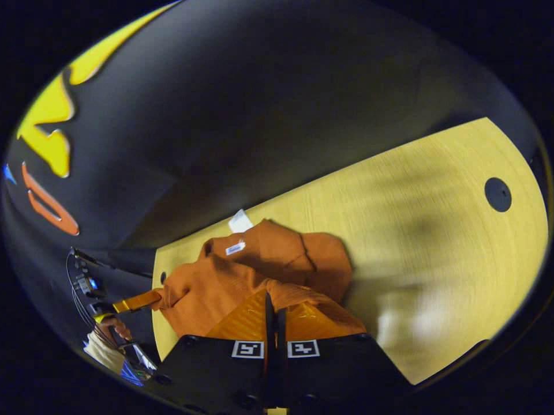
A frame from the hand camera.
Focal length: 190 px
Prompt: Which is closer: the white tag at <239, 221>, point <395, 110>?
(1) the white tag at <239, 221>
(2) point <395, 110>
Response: 2

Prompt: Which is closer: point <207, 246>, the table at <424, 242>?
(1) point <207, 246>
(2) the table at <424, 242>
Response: 2

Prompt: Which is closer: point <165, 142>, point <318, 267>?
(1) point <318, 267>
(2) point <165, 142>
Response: 2

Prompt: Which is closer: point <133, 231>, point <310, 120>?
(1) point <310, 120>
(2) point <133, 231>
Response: 1

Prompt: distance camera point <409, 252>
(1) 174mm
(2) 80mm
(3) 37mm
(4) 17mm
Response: 1

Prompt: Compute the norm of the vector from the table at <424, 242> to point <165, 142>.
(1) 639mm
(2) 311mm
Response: 2

